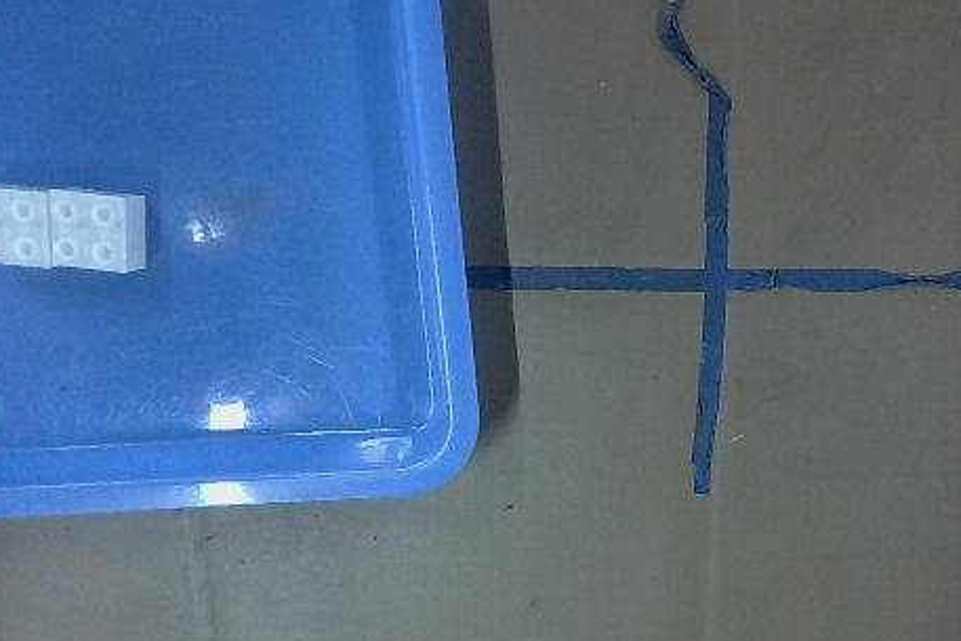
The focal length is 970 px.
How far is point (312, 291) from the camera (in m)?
0.437
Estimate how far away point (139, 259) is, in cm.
42.7
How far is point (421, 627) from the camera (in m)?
0.484
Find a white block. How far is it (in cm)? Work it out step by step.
Pixel: (11, 232)
Edges: (10, 188), (10, 263)
Apparent span = 263 - 188 = 75 px
Real span ~ 3.2 cm
Depth = focal length * real span / apparent span = 970 * 3.2 / 75 = 41.4 cm
